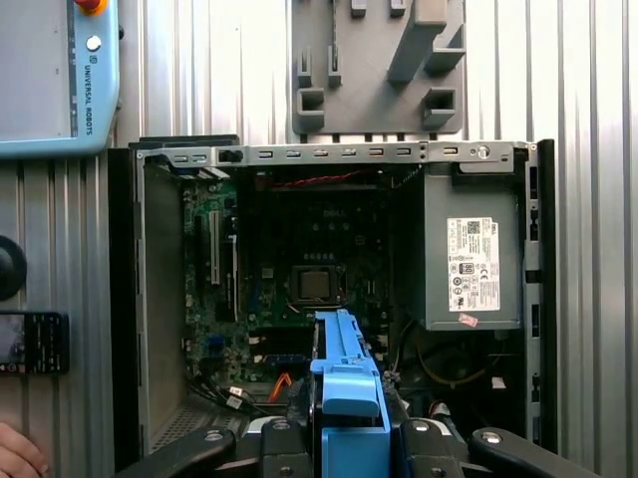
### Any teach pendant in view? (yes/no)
yes

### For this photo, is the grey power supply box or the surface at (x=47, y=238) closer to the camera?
the grey power supply box

